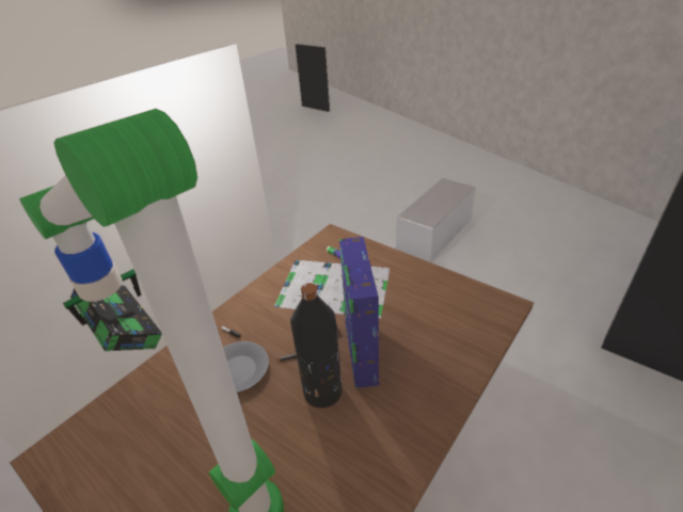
camera depth of the box located at x=120, y=322:
793 mm
the bottle located at x=317, y=349 distance from lens:
822 mm
the spot at pixel x=192, y=174 depth (from camera):
349 mm
distant one of the spot at pixel x=514, y=454, the spot at pixel x=367, y=480:
The spot at pixel x=514, y=454
farthest of the spot at pixel x=227, y=358 and the spot at pixel x=88, y=256:
The spot at pixel x=227, y=358
the spot at pixel x=564, y=509 depth estimate:
1320 mm
